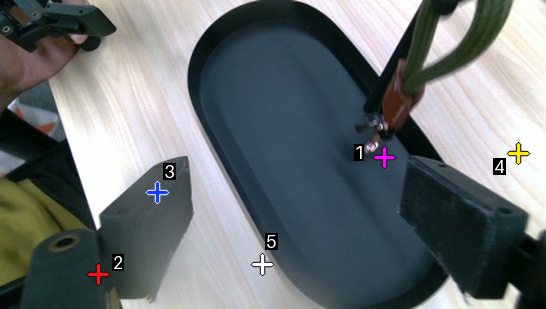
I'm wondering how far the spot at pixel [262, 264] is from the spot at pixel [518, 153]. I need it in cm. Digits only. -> 24.9
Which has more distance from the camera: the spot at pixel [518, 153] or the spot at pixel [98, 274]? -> spot at pixel [518, 153]
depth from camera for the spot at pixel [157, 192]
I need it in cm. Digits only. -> 7.3
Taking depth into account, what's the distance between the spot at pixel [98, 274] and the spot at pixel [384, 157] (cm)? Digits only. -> 24.1
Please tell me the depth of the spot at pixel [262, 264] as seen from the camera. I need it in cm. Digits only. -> 24.0
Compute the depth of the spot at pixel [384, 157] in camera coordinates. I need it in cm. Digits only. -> 25.2
